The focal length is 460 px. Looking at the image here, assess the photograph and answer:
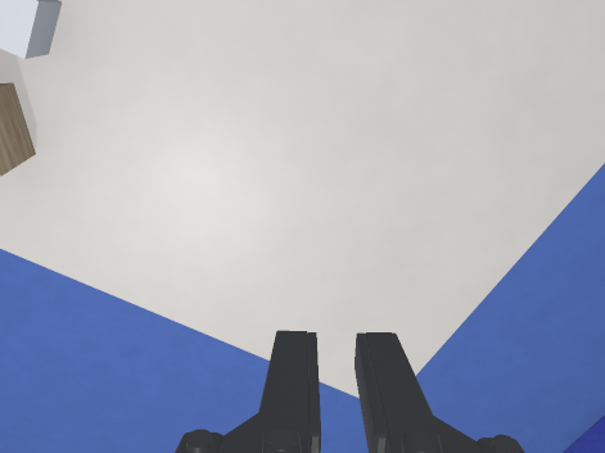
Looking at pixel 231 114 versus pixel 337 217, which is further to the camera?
pixel 337 217

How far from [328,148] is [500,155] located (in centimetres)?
13.2

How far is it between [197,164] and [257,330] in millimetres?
154

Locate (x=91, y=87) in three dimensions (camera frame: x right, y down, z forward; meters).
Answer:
(-0.138, -0.091, 0.299)

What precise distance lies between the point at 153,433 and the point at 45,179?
1.125 metres

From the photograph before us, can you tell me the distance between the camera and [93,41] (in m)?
0.288

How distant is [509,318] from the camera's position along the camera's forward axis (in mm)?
1188

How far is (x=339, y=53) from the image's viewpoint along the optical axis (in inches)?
11.95

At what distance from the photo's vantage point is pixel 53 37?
28.5 cm

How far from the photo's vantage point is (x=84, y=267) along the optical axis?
0.354 metres

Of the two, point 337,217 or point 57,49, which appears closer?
point 57,49

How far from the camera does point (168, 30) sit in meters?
0.289

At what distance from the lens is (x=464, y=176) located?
1.147 feet

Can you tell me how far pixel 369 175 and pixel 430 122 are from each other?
0.189ft

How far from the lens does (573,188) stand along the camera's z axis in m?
0.362

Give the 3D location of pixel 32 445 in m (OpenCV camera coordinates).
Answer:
(-0.725, 0.590, 1.229)
